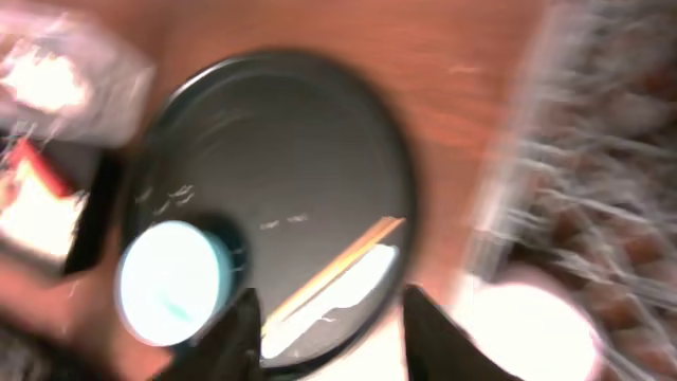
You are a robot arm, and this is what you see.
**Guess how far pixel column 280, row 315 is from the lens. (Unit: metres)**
Roughly 0.357 metres.

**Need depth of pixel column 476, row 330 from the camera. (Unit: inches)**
It's about 8.2 inches away.

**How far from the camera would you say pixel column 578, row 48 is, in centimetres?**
Close to 29.3 centimetres.

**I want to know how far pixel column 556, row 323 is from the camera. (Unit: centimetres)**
Roughly 19.3 centimetres.

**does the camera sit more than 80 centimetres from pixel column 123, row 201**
No.

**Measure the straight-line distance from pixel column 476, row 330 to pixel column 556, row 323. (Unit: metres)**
The distance is about 0.044 metres.

